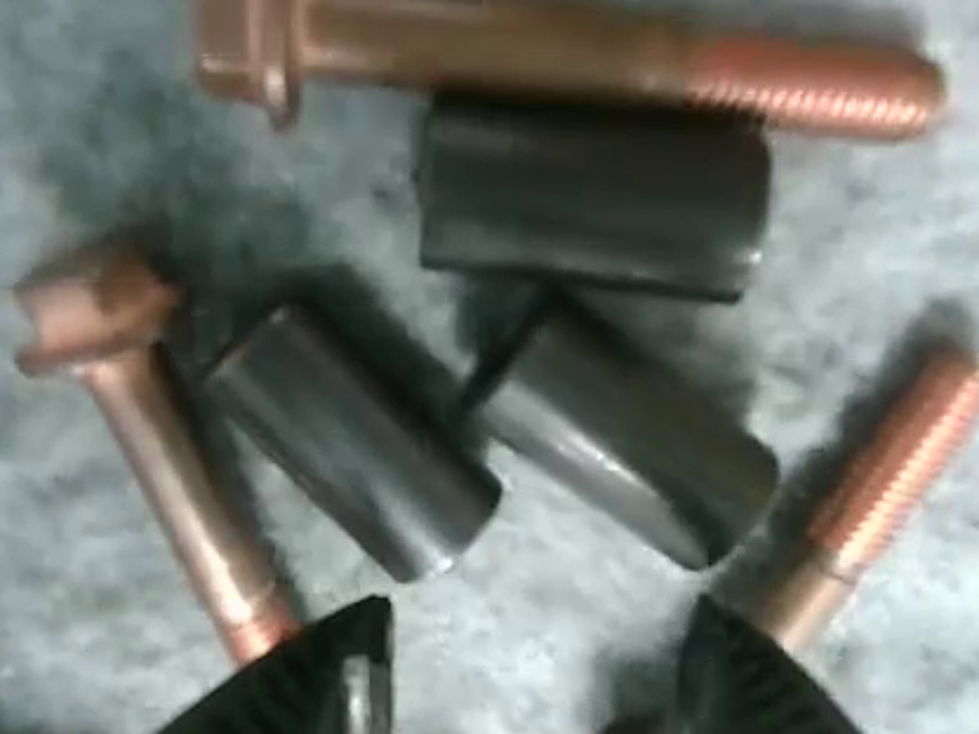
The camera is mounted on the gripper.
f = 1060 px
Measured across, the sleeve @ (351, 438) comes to 1.6 cm.
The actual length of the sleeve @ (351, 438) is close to 3.4 cm.
